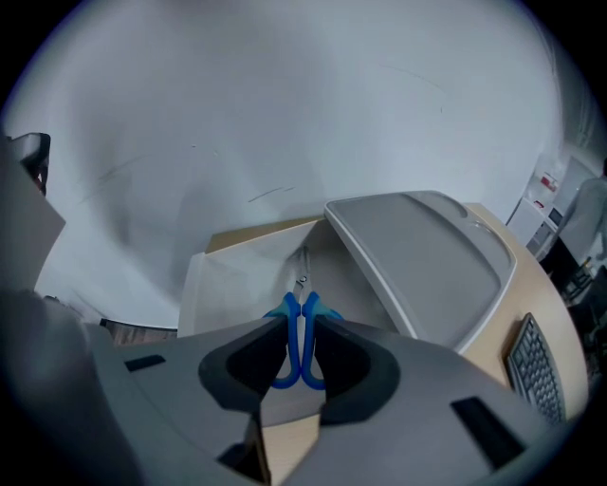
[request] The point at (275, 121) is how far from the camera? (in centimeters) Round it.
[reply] ~18 cm
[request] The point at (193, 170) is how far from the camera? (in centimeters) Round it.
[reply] ~20 cm
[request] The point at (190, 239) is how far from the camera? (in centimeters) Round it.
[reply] ~30 cm
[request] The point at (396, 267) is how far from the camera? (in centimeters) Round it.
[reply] ~10 cm
